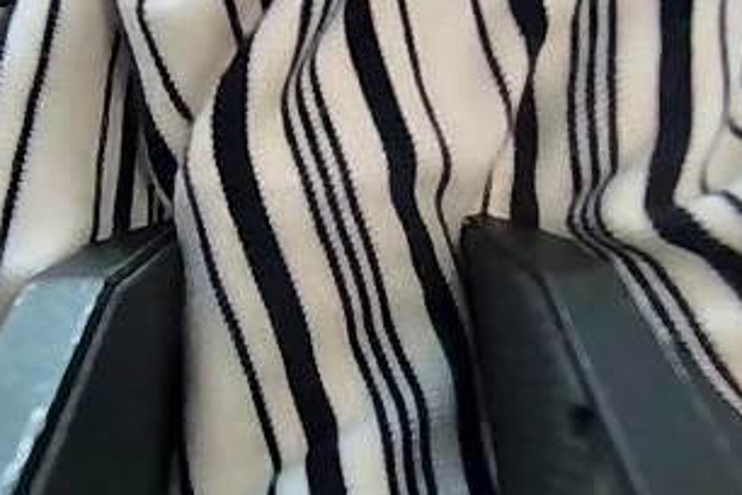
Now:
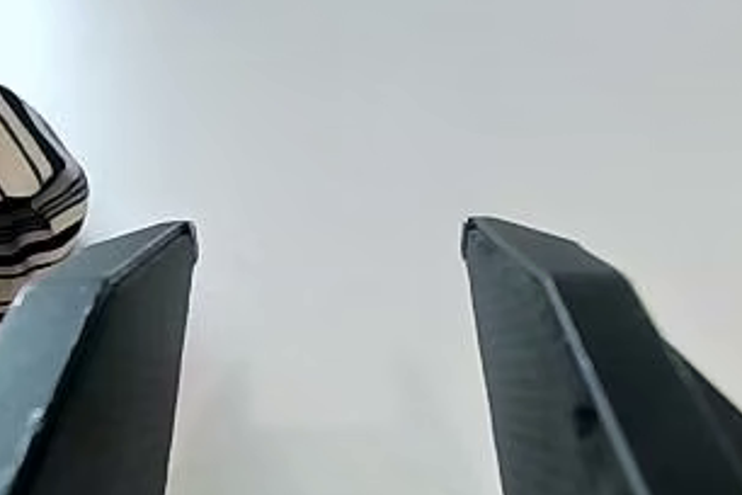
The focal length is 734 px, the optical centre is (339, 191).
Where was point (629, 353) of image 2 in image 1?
on the gripper
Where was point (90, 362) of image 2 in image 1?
on the gripper
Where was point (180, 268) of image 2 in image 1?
on the gripper
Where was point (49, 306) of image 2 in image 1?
on the gripper
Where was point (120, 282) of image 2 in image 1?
on the gripper
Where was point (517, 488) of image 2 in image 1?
on the gripper
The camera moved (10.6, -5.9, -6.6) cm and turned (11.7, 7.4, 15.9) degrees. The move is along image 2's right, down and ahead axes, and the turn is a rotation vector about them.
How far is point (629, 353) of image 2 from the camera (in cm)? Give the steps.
In image 1: it moves with the camera, so can't triangulate
Depth by eye: about 6.7 cm
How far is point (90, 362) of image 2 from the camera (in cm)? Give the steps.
In image 1: it moves with the camera, so can't triangulate
Depth by eye: about 6.8 cm
